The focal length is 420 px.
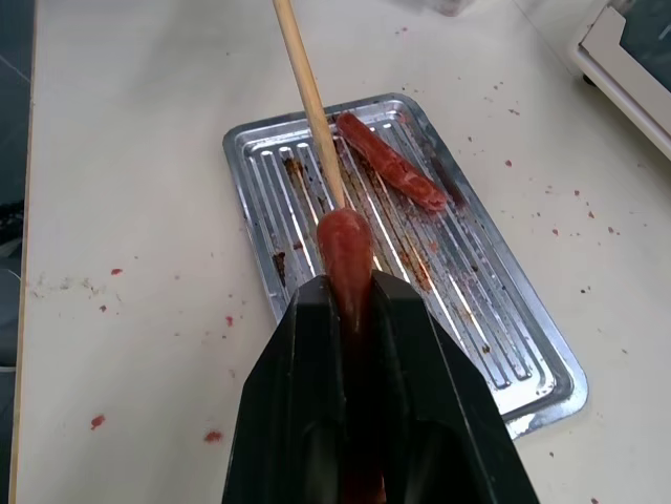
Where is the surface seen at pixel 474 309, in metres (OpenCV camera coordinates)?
(0.077, 0.031, 0.222)

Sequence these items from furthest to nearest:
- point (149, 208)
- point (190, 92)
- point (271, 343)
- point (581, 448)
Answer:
point (190, 92), point (149, 208), point (581, 448), point (271, 343)

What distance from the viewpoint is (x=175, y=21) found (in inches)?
12.66

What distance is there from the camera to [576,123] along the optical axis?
29.5 cm

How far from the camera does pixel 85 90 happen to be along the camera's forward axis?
284 millimetres

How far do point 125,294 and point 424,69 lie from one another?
25.6 cm

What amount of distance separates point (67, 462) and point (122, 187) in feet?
0.483

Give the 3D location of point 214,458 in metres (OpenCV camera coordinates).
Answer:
(-0.052, 0.094, 0.187)

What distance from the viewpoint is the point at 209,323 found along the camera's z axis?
21.4 centimetres

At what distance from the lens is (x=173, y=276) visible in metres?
0.224

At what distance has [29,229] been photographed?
23.3 centimetres

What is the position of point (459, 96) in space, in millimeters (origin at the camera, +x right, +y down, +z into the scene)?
(94, -112, 301)

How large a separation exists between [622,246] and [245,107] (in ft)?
0.833

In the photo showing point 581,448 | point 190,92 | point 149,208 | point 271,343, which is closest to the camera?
point 271,343

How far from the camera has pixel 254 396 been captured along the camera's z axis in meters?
0.065

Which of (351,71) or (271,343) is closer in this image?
(271,343)

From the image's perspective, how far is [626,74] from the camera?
26.2 cm

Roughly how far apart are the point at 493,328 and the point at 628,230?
0.118m

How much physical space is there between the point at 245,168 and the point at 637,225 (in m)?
0.245

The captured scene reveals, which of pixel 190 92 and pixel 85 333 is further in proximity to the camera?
pixel 190 92

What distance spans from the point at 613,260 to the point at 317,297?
23.5 cm

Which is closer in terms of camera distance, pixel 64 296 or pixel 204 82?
pixel 64 296

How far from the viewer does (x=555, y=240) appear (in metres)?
0.248
